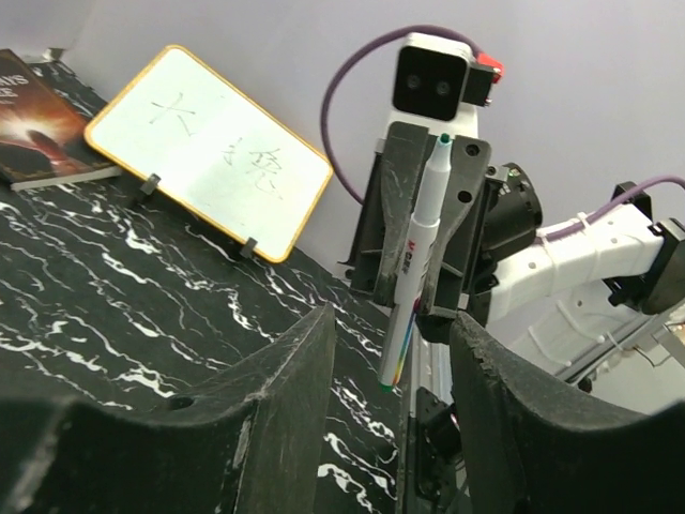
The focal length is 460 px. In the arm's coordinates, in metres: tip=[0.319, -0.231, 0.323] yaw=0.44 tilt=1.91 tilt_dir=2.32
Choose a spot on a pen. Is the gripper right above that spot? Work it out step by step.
Pen: at (422, 246)
Going straight down, the gripper lands: below the picture
Offset right in the picture ≈ -0.004 m
Offset up in the picture ≈ 0.017 m
Picture right, in the arm's axes = (cos(yaw), sin(yaw)) = (cos(0.44), sin(0.44)) = (0.905, 0.426)
Picture up, in the arm's axes = (-sin(yaw), cos(yaw)) = (-0.426, 0.905)
Move = offset right × picture right + offset up × picture up = -0.004 × (0.905, 0.426) + 0.017 × (-0.426, 0.905) = (-0.011, 0.014) m
Goal = tip + move = (0.319, -0.231) + (-0.011, 0.014) = (0.308, -0.217) m
Distance to move = √((-0.011)² + 0.014²) = 0.018 m
Lined up (within 0.02 m)? 0.018 < 0.02, so yes
